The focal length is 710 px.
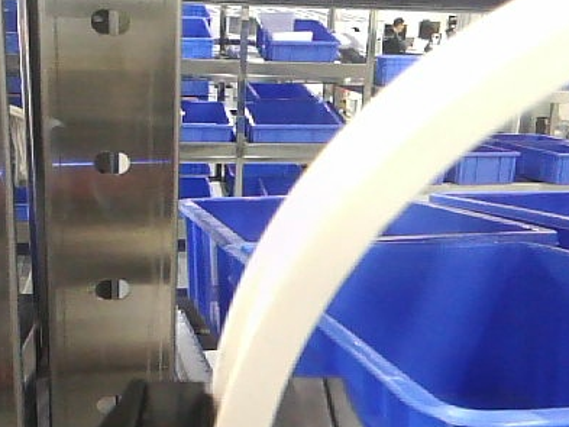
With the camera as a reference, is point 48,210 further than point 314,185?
Yes

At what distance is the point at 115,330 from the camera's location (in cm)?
26.4

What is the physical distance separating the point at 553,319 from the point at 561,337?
18mm

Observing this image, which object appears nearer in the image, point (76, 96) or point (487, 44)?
point (487, 44)

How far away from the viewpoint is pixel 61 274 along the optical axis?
0.831ft

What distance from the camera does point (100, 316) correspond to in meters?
0.261

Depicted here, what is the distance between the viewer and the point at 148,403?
99mm

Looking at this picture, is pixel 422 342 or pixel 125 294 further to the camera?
pixel 422 342

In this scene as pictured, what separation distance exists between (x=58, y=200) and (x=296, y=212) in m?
0.173

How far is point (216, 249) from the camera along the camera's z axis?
0.758 m

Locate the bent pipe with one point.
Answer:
(332, 197)

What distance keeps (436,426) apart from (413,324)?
1.393 ft

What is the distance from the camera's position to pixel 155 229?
25.9 cm

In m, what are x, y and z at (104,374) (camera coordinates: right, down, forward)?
(-0.068, 0.061, 0.268)

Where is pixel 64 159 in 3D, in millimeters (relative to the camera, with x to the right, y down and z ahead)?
(-76, -18, 243)

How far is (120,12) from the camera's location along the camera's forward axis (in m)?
0.238

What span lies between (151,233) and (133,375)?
0.186 ft

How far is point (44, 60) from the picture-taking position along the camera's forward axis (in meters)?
0.235
